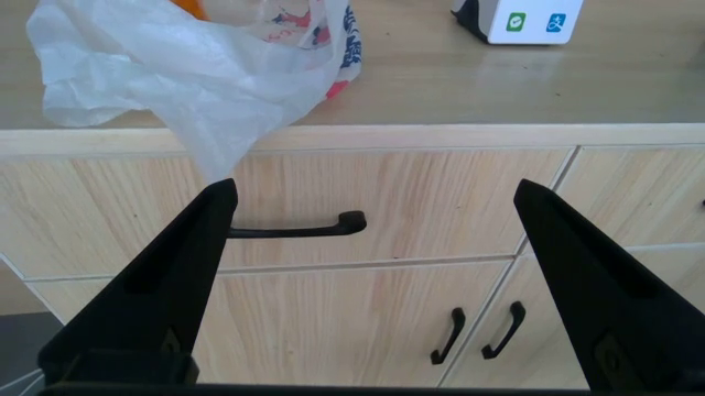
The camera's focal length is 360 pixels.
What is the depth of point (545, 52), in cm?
36.2
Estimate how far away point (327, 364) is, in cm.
45.9
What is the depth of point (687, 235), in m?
0.36
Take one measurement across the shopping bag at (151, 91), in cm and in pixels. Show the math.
Physical size ≈ 15.3 cm
Endpoints: (44, 91), (337, 91)
Size in pixels = 337 - 44 = 293 px
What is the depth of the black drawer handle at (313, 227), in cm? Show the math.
Physical size ≈ 9.3 cm
Endpoints: (242, 238), (366, 220)
Size in pixels = √((366 - 242)² + (238 - 220)²) = 125 px
Depth = focal length · physical size / size in pixels = 360 · 9.3 / 125 = 26.8 cm
